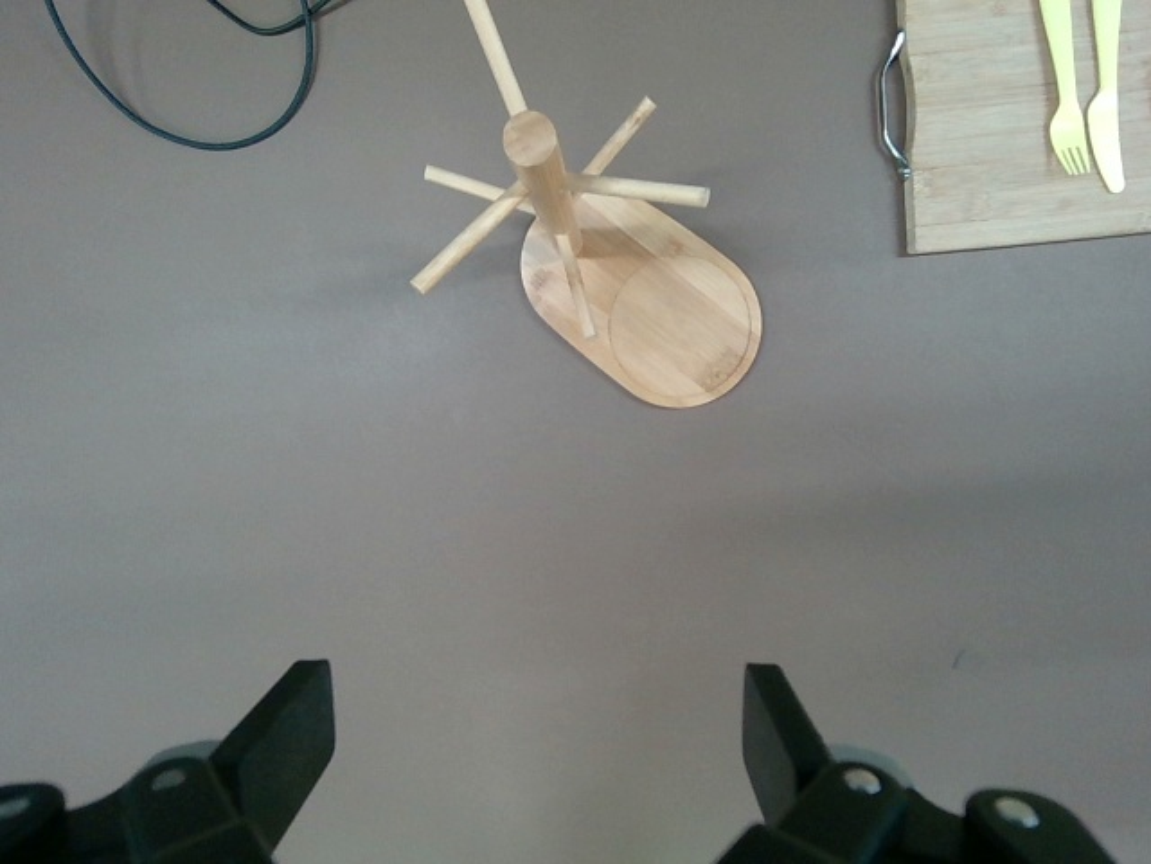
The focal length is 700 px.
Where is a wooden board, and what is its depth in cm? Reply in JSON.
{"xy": [677, 319], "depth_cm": 58.7}
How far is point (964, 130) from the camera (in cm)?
55.5
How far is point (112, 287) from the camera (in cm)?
61.1
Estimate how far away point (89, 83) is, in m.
0.59
